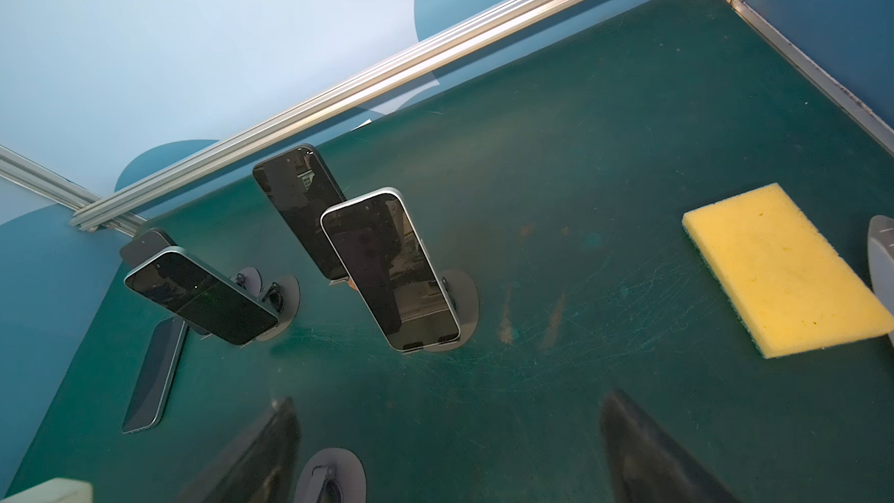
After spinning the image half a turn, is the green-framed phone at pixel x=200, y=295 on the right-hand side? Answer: Yes.
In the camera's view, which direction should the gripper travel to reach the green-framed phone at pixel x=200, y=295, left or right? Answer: Left.
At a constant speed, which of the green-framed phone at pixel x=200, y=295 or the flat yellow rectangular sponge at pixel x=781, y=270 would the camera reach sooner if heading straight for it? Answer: The flat yellow rectangular sponge.
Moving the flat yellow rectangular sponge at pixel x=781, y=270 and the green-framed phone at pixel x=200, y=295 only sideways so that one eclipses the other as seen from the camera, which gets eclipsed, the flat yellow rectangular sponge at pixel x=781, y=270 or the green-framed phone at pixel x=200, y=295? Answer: The green-framed phone.
